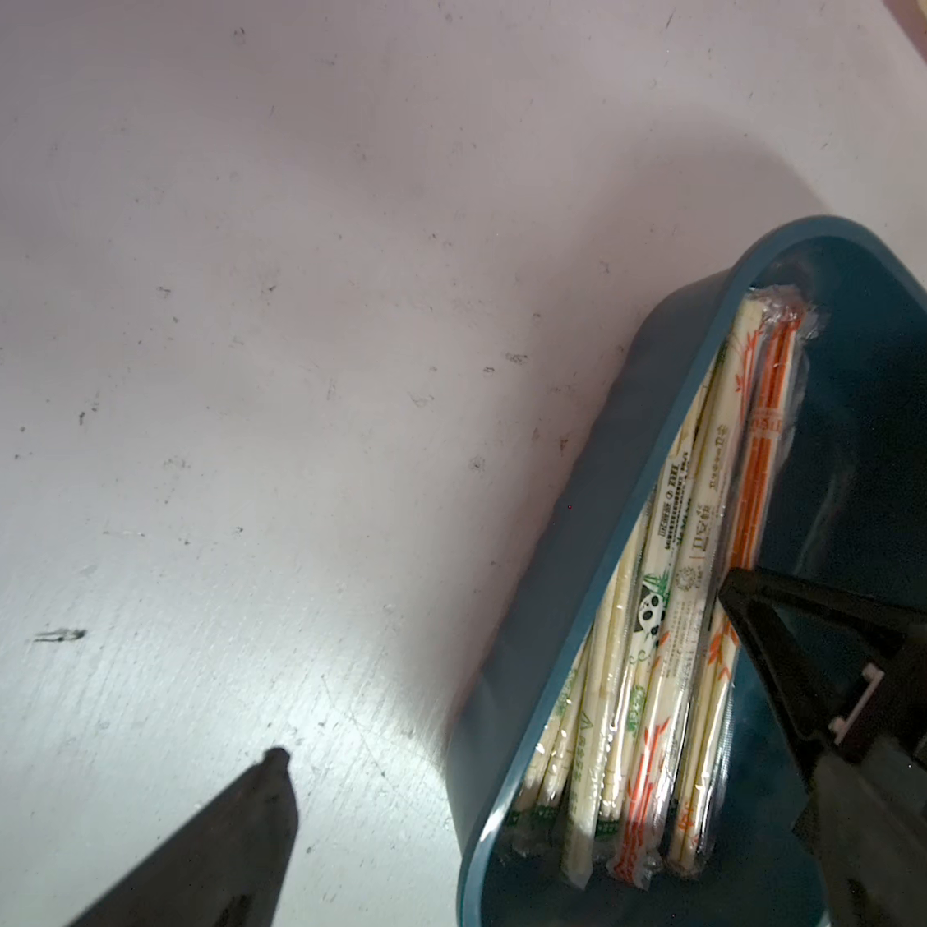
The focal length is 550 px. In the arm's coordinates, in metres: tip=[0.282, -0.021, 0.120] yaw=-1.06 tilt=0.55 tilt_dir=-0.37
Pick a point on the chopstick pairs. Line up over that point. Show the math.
Chopstick pairs: at (660, 597)
Going straight down, the gripper lands at: (413, 605)
Error right in the picture ≈ 0.098 m
Error up in the picture ≈ -0.009 m
Picture right, in the arm's axes = (cos(yaw), sin(yaw)) = (cos(-1.06), sin(-1.06)) = (0.489, -0.872)
Picture up, in the arm's axes = (-sin(yaw), cos(yaw)) = (0.872, 0.489)
Move = error right * picture right + error up * picture up = 0.098 * (0.489, -0.872) + (-0.009) * (0.872, 0.489) = (0.040, -0.090) m
Goal = tip + move = (0.282, -0.021) + (0.040, -0.090) = (0.322, -0.111) m
Length of the move = sqrt(0.040^2 + (-0.090)^2) = 0.098 m
Already lined up (within 0.02 m)? 0.098 >= 0.02, so no
